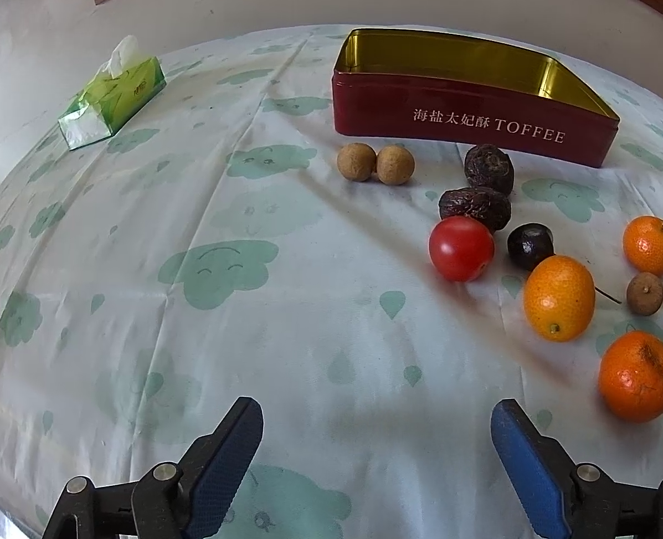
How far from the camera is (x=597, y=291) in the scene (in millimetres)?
147

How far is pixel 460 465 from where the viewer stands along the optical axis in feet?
0.35

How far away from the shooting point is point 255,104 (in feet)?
0.99

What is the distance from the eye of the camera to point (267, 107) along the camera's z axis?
0.29 m

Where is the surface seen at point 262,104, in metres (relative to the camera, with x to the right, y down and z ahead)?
(-0.070, -0.160, 0.299)

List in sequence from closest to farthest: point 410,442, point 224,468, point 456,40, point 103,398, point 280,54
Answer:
point 224,468 → point 410,442 → point 103,398 → point 456,40 → point 280,54

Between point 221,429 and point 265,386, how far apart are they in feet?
0.15

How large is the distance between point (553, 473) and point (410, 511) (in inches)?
2.41

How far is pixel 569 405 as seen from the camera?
0.11m

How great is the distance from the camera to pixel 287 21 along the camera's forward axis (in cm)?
60.5

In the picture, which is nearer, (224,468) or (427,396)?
(224,468)

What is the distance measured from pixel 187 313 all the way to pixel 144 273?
4.8 cm

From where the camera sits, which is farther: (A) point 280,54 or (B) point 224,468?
(A) point 280,54

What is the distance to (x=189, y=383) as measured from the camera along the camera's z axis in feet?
0.45

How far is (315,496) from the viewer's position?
10.6 cm

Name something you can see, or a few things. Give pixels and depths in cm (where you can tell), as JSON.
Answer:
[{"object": "mandarin", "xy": [638, 375], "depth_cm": 9.0}, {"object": "kumquat", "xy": [558, 297], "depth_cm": 11.7}, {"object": "empty red toffee tin", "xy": [474, 117], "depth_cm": 21.6}, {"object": "green tissue box", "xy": [112, 98]}, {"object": "cloud-print tablecloth", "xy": [207, 266], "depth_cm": 17.9}, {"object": "red tomato", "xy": [461, 248], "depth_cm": 14.3}]

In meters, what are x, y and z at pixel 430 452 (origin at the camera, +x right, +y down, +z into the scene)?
(0.036, 0.068, 0.111)

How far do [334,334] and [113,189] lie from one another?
0.24 m
